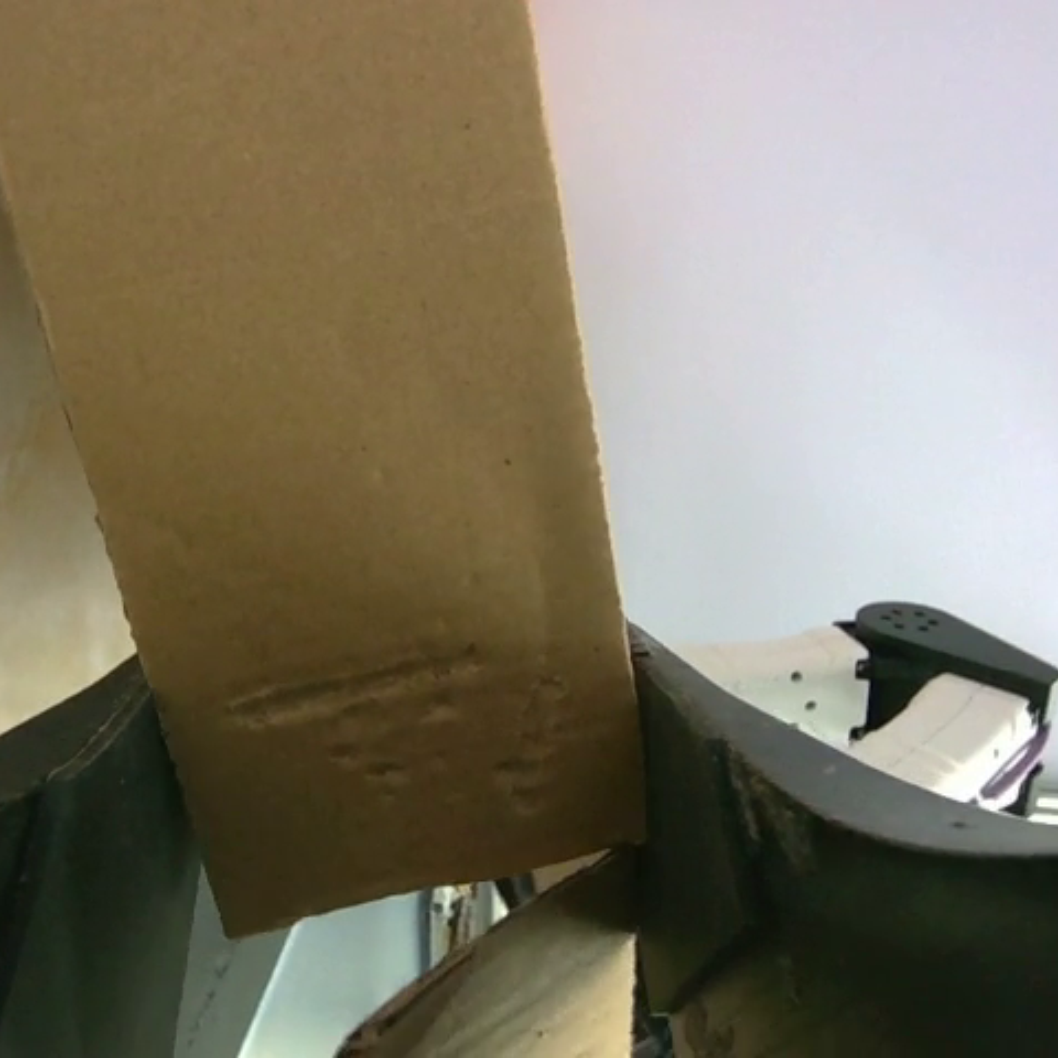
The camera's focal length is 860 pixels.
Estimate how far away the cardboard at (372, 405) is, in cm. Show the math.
Actual size ≈ 5.8 cm
Opposite edges: (87, 470), (580, 358)
Size in the image = √((580 - 87)² + (470 - 358)²) = 506 px
Distance from the camera = focal length · actual size / size in the image = 860 · 5.8 / 506 = 9.9 cm
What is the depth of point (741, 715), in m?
0.100
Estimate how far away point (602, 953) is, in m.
0.123
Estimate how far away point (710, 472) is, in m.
0.824
